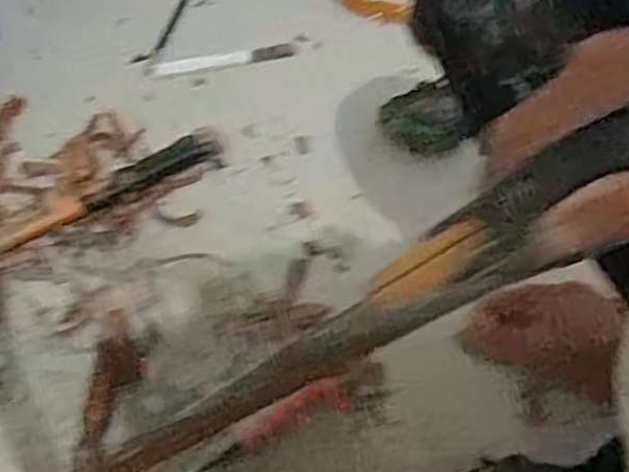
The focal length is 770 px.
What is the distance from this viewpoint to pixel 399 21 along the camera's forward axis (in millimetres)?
949

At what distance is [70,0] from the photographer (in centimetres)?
96.8

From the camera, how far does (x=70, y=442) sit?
0.674 meters

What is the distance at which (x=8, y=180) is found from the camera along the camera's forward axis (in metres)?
0.819

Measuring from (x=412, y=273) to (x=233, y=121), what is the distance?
21.50 inches

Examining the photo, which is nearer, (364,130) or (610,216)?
(610,216)

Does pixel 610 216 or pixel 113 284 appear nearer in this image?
pixel 610 216

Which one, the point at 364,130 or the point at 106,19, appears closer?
the point at 364,130

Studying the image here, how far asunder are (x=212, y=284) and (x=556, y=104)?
488mm

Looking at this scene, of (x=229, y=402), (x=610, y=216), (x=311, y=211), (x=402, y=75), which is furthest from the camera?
(x=402, y=75)

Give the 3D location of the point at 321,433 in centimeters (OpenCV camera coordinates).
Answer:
(0.5, 17.3, 69.4)

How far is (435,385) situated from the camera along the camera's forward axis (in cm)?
72.5

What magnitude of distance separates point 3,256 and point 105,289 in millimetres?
112

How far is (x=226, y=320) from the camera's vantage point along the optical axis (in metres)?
0.747

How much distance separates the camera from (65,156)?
0.835 meters

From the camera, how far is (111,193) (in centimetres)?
80.0

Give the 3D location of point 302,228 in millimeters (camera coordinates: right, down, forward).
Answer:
(-13, -8, 801)

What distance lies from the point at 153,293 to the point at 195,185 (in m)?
0.132

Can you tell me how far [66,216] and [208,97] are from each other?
0.719 feet

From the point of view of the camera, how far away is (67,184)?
31.93 inches

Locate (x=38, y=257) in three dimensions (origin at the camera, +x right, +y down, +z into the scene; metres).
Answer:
(-0.282, 0.023, 0.766)

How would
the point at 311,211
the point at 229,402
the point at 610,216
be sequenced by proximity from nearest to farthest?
the point at 610,216, the point at 229,402, the point at 311,211

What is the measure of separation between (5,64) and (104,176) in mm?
232
